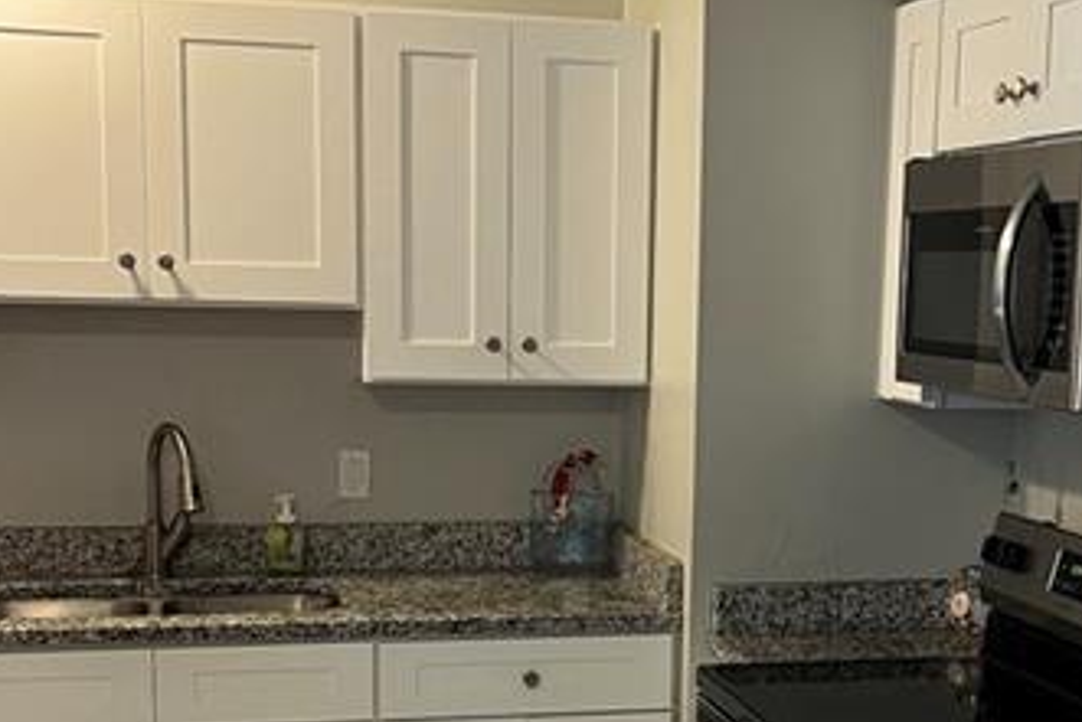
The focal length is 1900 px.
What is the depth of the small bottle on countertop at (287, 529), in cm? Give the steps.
Opposite edges: (285, 494), (284, 574)
Real span ~ 17.6 cm
Span in pixels = sqrt((285 - 284)**2 + (574 - 494)**2) = 80 px
Depth = focal length * real span / span in pixels = 1900 * 17.6 / 80 = 418.0 cm
